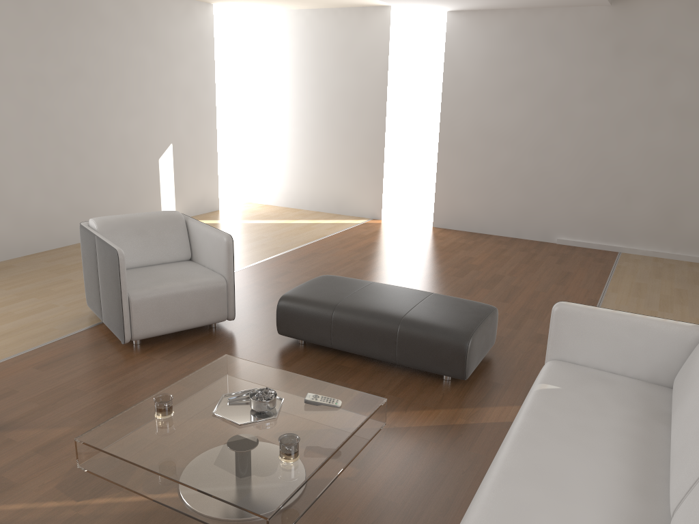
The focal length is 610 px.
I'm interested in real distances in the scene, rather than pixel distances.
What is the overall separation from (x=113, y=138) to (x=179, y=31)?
1.60 meters

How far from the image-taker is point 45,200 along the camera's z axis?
231 inches

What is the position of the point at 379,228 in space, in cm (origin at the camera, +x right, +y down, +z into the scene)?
(37, -41, 740)

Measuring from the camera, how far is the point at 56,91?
580 centimetres

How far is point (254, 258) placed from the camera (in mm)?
5927

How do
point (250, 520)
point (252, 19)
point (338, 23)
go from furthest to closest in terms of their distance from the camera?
point (252, 19)
point (338, 23)
point (250, 520)

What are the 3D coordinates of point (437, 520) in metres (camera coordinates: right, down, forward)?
(0.35, 1.01, 2.36)

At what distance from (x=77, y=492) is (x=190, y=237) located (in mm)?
2291

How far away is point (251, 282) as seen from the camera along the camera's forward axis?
5.18m

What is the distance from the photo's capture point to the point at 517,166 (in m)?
6.91

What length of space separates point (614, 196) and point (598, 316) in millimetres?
4170

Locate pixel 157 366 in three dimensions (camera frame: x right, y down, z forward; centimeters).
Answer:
(-114, 62, 359)

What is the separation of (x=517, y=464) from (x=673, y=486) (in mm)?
475

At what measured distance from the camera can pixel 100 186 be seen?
21.1 feet

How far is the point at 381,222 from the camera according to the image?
7753mm

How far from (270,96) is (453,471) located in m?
6.59

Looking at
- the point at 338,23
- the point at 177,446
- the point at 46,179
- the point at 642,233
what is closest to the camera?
the point at 177,446

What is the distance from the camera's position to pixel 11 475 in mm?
2557

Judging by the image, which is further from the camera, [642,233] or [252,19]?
[252,19]

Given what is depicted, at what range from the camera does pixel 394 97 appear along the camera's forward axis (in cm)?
764

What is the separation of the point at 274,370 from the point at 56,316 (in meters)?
2.21

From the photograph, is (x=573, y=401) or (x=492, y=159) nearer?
(x=573, y=401)

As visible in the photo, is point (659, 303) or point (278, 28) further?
point (278, 28)
